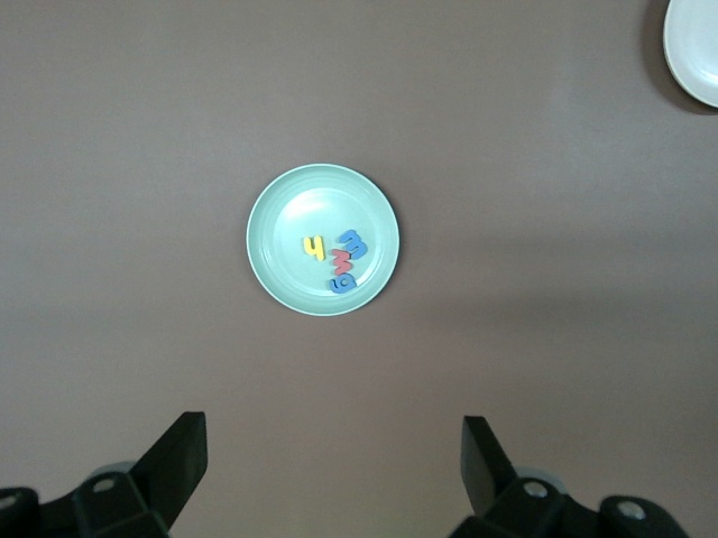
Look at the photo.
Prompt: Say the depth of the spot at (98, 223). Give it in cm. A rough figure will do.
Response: 60 centimetres

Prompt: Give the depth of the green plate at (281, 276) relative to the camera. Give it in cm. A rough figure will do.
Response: 59 centimetres

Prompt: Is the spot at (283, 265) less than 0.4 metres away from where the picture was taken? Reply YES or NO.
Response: NO

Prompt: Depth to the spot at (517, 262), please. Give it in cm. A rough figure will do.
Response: 59 centimetres

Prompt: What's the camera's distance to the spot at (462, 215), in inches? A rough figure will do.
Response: 23 inches

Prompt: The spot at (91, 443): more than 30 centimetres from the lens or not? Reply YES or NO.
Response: YES

